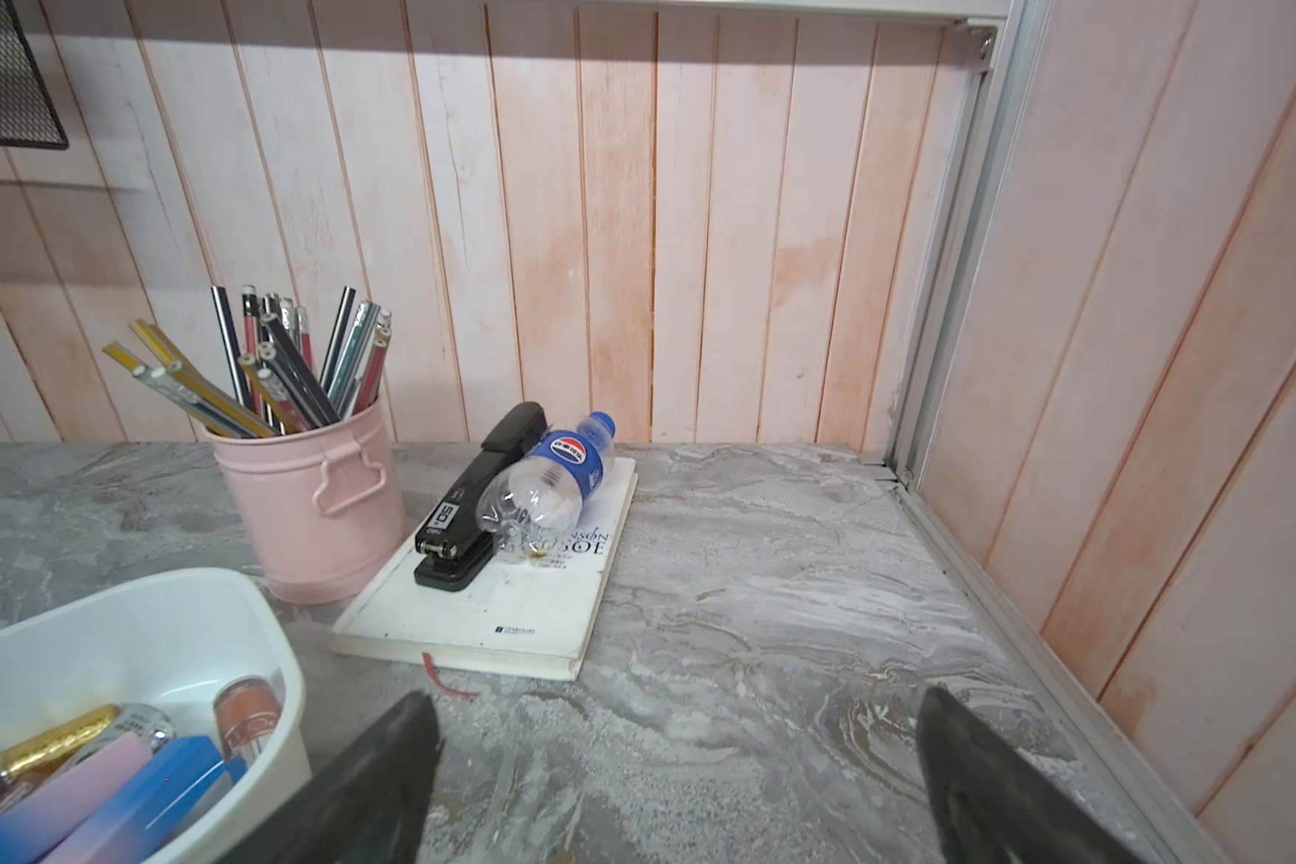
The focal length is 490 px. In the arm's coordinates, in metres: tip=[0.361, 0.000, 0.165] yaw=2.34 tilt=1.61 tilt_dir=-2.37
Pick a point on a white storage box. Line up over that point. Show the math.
White storage box: pixel (155, 643)
Where the gripper would land: below the image
Error right in the image: about -0.277 m
Error up in the image: about 0.125 m
Image right, in the arm's axes = (cos(yaw), sin(yaw)) = (cos(2.34), sin(2.34)) = (-0.696, 0.718)
Image up, in the arm's axes = (-sin(yaw), cos(yaw)) = (-0.718, -0.696)
Move = error right * image right + error up * image up = -0.277 * (-0.696, 0.718) + 0.125 * (-0.718, -0.696) = (0.103, -0.286) m
Goal = tip + move = (0.361, 0.000) + (0.103, -0.286) = (0.464, -0.286) m
Distance to move = sqrt(0.103^2 + (-0.286)^2) = 0.304 m
Lined up before moving (within 0.02 m)? 0.304 >= 0.02, so no
